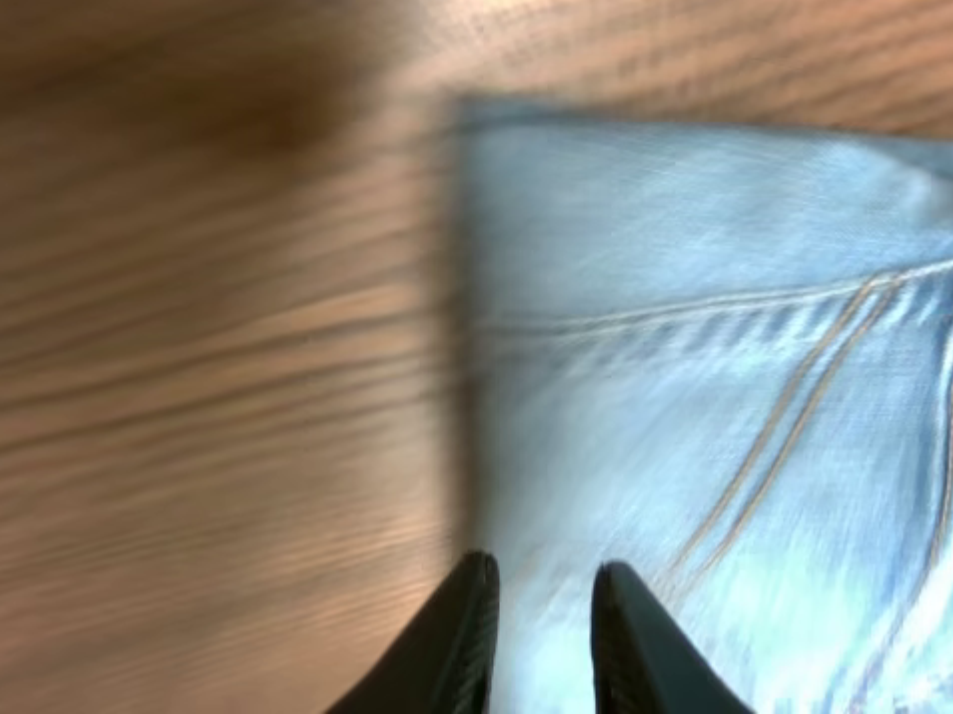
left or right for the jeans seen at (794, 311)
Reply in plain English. Right, that's it.
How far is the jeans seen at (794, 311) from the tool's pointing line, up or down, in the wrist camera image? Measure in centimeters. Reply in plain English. Estimate: 0.5 centimeters up.
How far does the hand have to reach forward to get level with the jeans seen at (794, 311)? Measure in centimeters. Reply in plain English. Approximately 9.5 centimeters.
